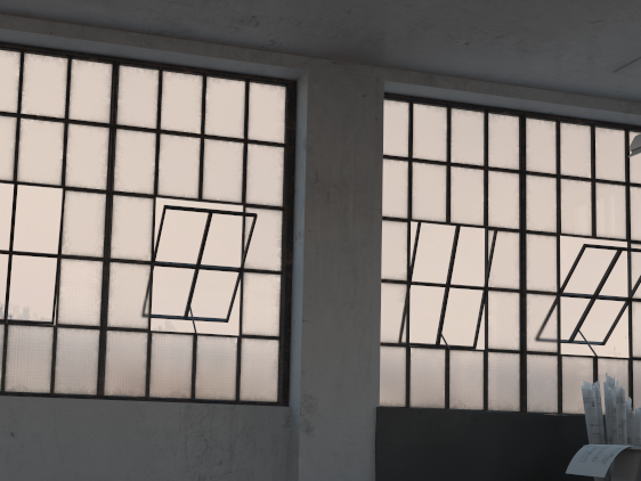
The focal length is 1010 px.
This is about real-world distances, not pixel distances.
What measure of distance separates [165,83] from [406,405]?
9.10ft

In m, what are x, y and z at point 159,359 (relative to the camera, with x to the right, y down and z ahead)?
(-1.06, 0.78, 6.54)

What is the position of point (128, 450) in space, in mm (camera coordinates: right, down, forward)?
(-1221, 1337, 6292)

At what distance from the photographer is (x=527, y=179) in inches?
305

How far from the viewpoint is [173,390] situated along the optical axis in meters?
6.54

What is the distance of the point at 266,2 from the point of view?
6.15 meters

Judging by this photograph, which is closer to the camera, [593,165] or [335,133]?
[335,133]

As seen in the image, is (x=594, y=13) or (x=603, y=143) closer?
(x=594, y=13)

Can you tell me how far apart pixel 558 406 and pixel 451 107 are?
2.34 metres

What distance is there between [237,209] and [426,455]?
1113 centimetres

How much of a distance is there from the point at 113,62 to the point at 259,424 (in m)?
2.60

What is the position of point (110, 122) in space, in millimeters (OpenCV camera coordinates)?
(-1397, -782, 6694)

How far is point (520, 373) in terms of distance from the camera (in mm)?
7453

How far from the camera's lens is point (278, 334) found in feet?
22.5

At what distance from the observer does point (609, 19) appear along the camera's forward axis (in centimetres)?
639

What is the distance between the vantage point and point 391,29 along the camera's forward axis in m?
6.53

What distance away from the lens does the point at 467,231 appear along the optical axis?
7.34m

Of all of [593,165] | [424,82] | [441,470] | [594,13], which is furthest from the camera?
[593,165]

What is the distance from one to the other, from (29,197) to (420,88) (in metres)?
2.85

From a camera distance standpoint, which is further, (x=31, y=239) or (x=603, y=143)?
(x=603, y=143)

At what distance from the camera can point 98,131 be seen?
6.67 meters

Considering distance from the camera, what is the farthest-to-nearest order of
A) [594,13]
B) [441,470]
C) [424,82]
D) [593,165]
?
[593,165] > [424,82] > [441,470] > [594,13]

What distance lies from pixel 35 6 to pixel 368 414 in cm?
336
